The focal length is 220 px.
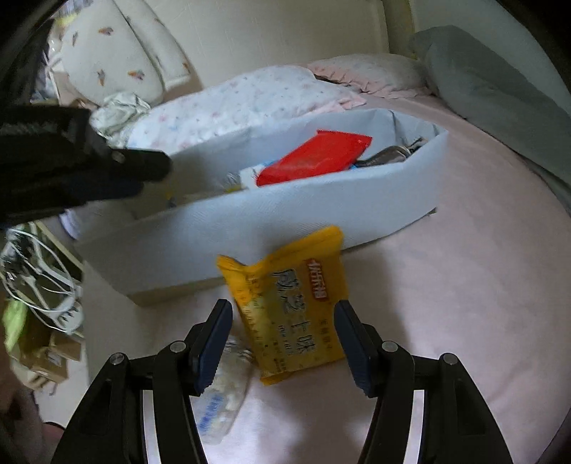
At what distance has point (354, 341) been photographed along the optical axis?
0.260 feet

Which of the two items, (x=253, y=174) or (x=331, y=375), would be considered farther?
(x=253, y=174)

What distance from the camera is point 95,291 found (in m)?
0.227

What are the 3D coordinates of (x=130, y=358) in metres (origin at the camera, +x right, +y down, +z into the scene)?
(-0.147, 0.106, 0.154)

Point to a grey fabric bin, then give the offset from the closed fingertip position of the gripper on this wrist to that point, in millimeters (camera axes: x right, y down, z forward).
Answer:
(285,213), offset (1, -56, -8)

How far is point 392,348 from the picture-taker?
70 millimetres

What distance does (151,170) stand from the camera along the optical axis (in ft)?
0.317

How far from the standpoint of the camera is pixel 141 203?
8.28 inches

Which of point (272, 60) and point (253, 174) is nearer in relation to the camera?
point (253, 174)

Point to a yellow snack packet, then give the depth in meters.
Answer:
(296, 306), 0.126 meters

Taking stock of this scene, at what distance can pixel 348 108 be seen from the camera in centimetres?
42.7

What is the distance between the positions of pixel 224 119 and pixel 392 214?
1.277 ft

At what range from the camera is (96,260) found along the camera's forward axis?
0.124 meters

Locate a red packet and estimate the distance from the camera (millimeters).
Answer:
[314,157], 173 millimeters

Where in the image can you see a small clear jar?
(221, 392)

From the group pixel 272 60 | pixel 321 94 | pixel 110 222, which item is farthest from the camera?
pixel 272 60

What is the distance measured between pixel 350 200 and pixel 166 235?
0.368 feet

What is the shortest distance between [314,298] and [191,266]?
85mm

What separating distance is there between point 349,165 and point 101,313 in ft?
1.060

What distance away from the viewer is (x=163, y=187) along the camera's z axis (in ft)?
0.690

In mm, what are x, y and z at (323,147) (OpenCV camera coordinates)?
(37, -92, 181)
